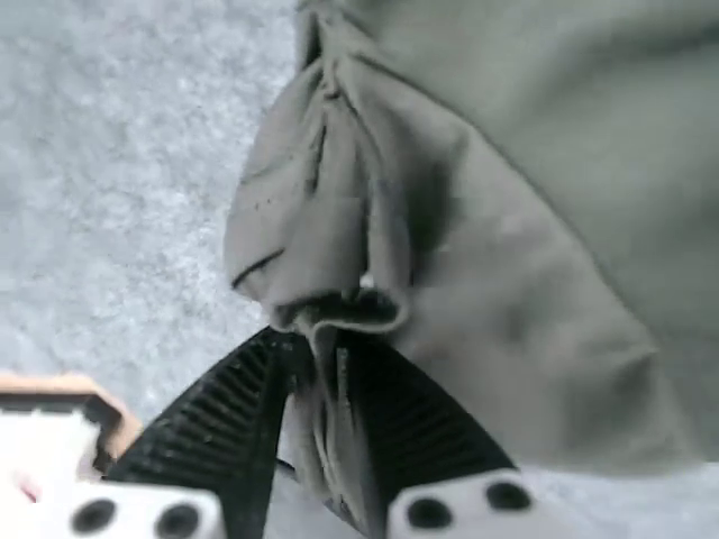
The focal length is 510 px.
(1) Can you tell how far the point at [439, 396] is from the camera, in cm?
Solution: 10.1 centimetres
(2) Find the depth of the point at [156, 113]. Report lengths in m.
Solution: 0.115 metres
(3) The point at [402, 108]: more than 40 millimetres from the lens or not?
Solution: yes
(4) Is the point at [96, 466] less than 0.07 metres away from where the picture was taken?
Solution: no
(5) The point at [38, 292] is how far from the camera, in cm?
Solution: 14.6 centimetres
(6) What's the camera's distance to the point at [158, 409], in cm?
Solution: 16.8 centimetres
